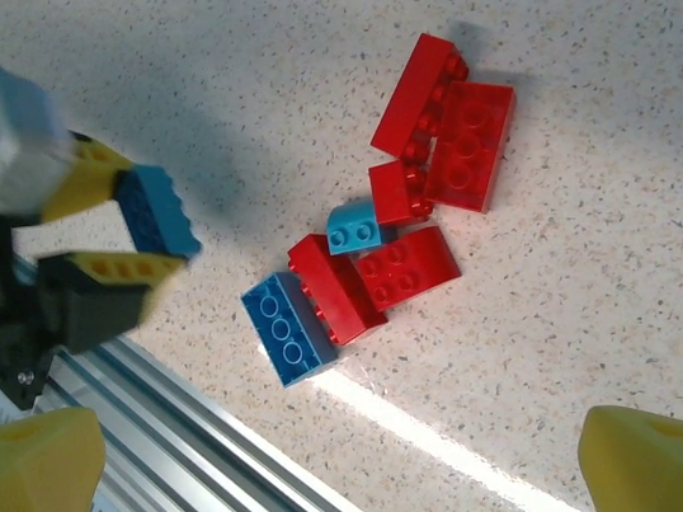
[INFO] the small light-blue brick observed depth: 27.4 centimetres
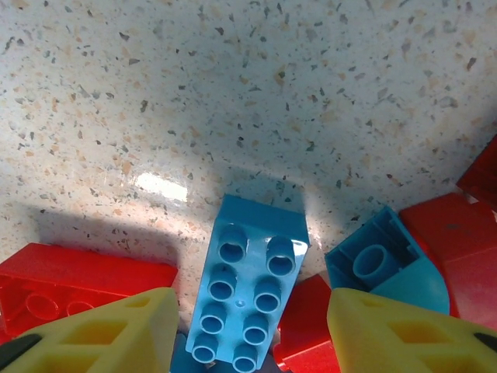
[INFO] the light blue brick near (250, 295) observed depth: 10.6 centimetres
